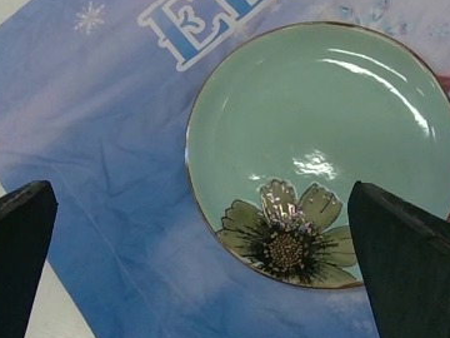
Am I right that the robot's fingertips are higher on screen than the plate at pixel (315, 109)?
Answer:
Nope
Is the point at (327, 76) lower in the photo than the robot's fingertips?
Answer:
Nope
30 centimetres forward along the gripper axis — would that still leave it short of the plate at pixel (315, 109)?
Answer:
Nope
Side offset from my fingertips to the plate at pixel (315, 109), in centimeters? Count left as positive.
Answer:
-8.9
